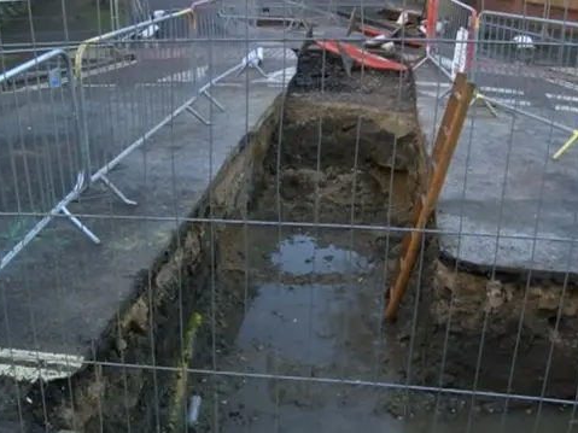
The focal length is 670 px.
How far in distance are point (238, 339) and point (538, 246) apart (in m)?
2.23

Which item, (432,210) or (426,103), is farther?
(426,103)

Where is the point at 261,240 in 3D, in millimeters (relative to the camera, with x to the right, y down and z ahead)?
(-268, 232, 6402)

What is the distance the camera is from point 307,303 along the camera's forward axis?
5.52 metres

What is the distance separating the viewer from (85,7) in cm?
1050

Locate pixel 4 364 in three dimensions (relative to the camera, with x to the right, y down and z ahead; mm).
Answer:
(-1285, 670, 2977)

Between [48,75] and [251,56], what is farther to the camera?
[251,56]

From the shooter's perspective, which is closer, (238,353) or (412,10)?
(238,353)

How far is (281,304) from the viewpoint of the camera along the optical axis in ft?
18.1

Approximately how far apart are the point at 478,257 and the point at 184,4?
24.8 feet

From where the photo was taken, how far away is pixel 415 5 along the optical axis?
14.9 m

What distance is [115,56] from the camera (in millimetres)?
4851

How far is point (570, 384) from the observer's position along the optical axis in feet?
13.8

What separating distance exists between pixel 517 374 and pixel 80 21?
9845 mm

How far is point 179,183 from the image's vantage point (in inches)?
200

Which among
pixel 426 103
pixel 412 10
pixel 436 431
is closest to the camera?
pixel 436 431

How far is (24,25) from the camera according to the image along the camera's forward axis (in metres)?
11.4

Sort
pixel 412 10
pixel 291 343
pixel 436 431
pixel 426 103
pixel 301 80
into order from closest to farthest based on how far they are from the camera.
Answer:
pixel 436 431, pixel 291 343, pixel 426 103, pixel 301 80, pixel 412 10

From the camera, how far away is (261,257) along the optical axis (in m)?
6.11

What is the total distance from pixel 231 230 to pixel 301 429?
220cm

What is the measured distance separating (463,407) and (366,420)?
641 millimetres

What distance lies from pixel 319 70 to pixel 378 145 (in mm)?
2457

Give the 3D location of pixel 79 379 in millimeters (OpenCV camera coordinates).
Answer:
(-940, 729, 2962)
